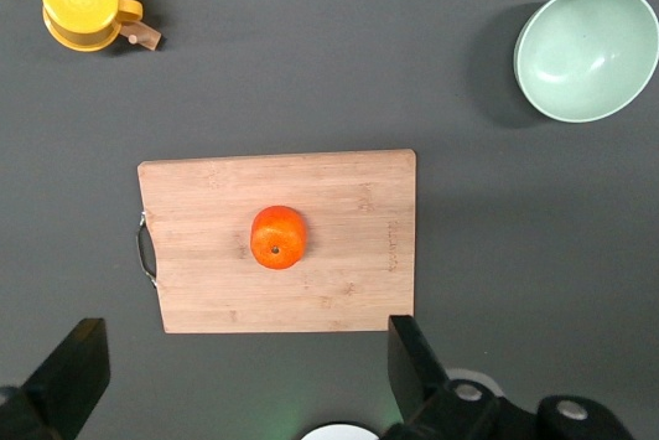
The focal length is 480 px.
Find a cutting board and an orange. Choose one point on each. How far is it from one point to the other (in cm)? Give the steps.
Cutting board: pixel (352, 279), depth ≈ 60.3 cm
Orange: pixel (278, 242), depth ≈ 53.3 cm
Offset in the image plane ≈ 10.9 cm
Depth offset = 60.3 − 53.3 = 7.0 cm
Distance = √(offset in the image plane² + depth offset²) = √(10.9² + 7.0²) = 13.0 cm
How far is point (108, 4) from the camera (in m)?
0.450
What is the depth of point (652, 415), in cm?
63.9
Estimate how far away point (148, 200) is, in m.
0.593
